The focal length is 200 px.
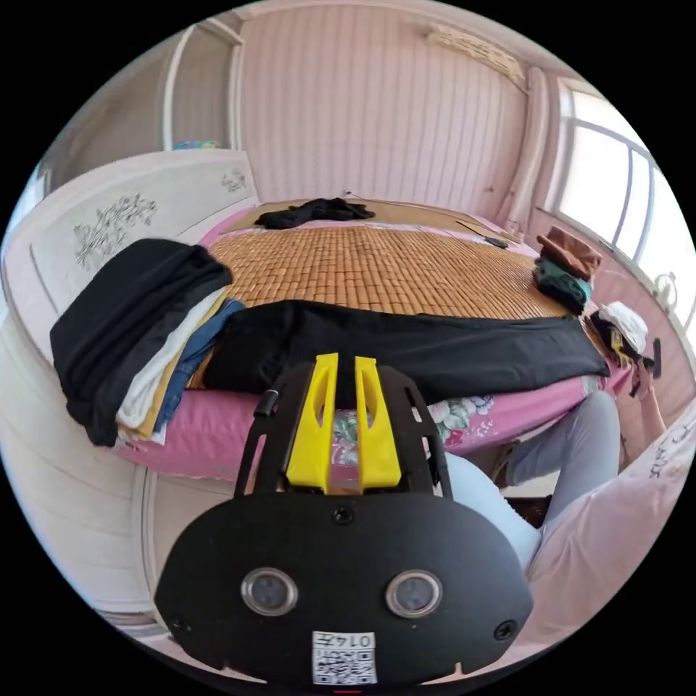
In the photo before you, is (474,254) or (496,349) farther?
(474,254)

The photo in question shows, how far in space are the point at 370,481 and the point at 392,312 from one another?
1.497 feet

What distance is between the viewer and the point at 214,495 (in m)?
0.636

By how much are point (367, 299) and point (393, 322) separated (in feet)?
0.378

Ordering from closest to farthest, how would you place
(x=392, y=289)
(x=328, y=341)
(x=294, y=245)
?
(x=328, y=341) → (x=392, y=289) → (x=294, y=245)

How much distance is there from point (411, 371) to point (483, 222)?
7.455 ft

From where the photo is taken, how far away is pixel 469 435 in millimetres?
322

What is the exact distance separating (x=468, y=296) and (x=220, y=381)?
705 mm

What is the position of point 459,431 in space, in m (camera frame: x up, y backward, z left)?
(-0.134, -0.319, -0.195)

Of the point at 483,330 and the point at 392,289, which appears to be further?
the point at 392,289

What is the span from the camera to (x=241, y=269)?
0.641m

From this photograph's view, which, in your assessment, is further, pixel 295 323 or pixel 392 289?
pixel 392 289

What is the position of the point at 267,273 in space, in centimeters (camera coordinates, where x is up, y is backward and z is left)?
(26.9, -61.0, 26.8)

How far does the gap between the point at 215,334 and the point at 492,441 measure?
1.999ft

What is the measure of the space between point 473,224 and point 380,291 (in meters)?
1.707

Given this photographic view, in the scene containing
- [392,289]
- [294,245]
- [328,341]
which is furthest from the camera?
[294,245]

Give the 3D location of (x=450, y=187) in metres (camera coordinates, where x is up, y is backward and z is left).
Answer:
(1.899, -1.674, -1.141)

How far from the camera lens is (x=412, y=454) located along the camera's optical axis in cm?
6.8

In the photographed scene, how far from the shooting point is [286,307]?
0.395 meters

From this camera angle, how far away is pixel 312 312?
40.9cm

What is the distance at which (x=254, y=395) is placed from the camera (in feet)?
1.099

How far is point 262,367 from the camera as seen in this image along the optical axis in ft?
1.083

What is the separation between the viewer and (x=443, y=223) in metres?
1.252
